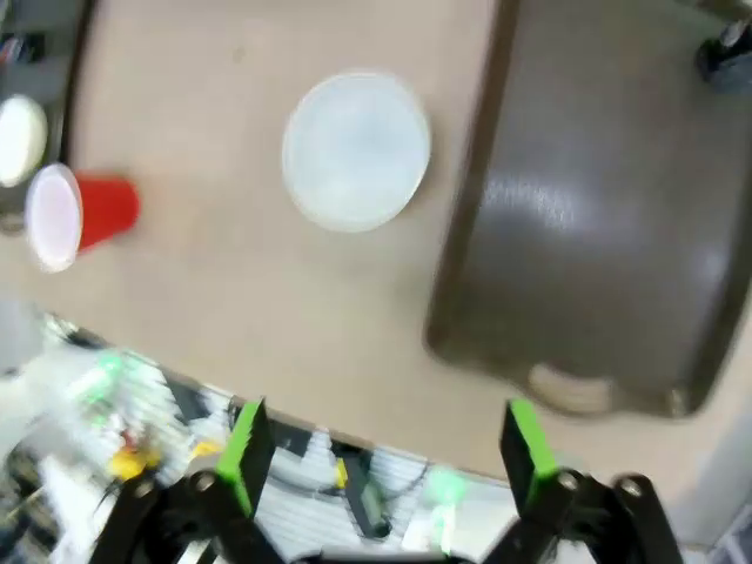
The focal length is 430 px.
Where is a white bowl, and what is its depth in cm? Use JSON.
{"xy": [356, 146], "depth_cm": 35.1}
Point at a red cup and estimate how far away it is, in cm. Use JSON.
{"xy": [76, 210], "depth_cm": 32.0}
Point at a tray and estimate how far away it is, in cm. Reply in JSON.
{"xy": [593, 279], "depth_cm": 32.7}
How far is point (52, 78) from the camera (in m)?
0.420
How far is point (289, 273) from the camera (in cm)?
39.9
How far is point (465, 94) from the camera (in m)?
0.318
